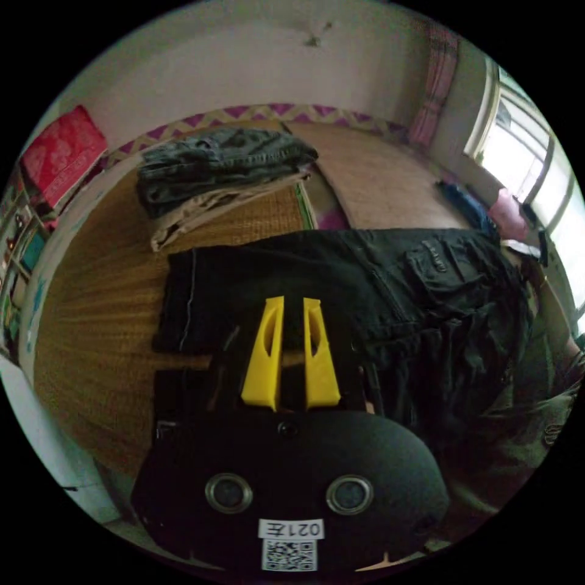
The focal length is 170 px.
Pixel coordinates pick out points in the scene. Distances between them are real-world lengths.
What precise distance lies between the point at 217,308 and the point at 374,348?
0.213m

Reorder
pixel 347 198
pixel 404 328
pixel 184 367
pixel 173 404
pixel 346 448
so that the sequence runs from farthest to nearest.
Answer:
pixel 347 198 → pixel 404 328 → pixel 184 367 → pixel 173 404 → pixel 346 448

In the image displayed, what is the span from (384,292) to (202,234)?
12.89 inches

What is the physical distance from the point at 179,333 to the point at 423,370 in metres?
0.334

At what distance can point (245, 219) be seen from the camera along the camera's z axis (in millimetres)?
295

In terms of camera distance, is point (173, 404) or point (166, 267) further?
point (166, 267)

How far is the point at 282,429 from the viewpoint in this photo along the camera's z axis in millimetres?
47

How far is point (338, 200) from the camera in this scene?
0.362 meters

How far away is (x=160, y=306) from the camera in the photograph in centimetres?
20.9

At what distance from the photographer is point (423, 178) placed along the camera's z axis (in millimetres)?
590

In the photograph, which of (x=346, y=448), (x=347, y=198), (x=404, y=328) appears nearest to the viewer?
(x=346, y=448)

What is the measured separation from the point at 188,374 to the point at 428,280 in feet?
1.326

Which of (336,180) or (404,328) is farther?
(336,180)

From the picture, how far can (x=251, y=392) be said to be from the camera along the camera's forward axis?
0.062 metres

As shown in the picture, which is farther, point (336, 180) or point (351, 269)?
point (336, 180)

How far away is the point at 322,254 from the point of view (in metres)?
0.262

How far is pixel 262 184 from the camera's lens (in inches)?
12.35

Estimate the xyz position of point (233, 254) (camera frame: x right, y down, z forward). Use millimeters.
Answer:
(-94, -65, 245)

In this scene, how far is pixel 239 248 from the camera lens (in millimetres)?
250

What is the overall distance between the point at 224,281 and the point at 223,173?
20.7cm

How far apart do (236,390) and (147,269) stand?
1.010 feet

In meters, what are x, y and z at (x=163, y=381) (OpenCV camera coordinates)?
(-0.156, 0.099, 0.152)

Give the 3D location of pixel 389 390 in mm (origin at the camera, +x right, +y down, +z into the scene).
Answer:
(118, 118, 183)
